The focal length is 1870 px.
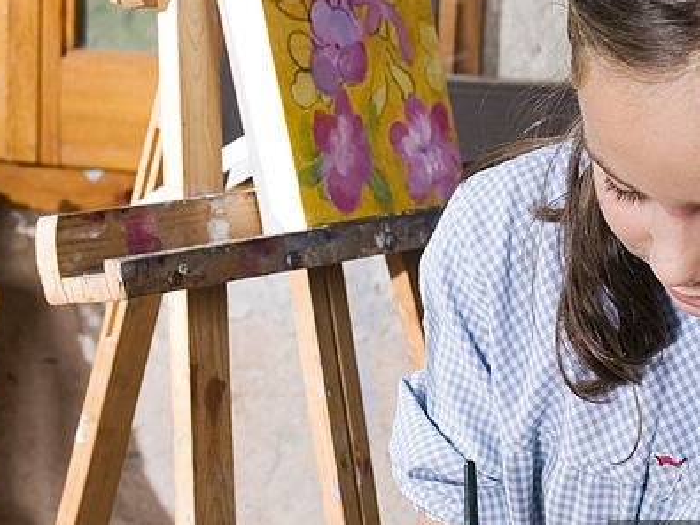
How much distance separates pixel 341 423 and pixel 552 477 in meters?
0.74

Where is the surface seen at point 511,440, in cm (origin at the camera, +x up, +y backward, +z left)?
(-13, -140, -12)

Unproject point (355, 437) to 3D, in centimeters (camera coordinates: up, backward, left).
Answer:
(-20, -214, -1)

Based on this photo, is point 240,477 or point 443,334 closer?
point 443,334

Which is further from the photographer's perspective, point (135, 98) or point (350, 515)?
point (135, 98)

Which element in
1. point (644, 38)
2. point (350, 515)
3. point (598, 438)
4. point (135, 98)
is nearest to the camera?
point (644, 38)

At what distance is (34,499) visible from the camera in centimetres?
318

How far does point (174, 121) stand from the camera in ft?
6.38

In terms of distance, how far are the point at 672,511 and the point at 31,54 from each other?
192 cm

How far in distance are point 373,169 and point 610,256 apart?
76 centimetres

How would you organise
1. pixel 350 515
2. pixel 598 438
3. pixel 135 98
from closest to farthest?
1. pixel 598 438
2. pixel 350 515
3. pixel 135 98

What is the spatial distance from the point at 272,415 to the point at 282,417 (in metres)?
0.02

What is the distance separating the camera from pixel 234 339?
3.03m

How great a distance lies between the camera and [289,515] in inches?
120

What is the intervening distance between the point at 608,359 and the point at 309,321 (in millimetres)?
751

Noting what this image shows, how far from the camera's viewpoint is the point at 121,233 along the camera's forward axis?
71.1 inches

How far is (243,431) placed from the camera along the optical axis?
10.0 feet

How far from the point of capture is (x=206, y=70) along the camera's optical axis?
197 cm

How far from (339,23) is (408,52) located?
0.54ft

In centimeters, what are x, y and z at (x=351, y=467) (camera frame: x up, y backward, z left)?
(-23, -212, 0)

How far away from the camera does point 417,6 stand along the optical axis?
225 centimetres

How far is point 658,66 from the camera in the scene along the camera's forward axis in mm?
1123

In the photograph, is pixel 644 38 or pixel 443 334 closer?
pixel 644 38
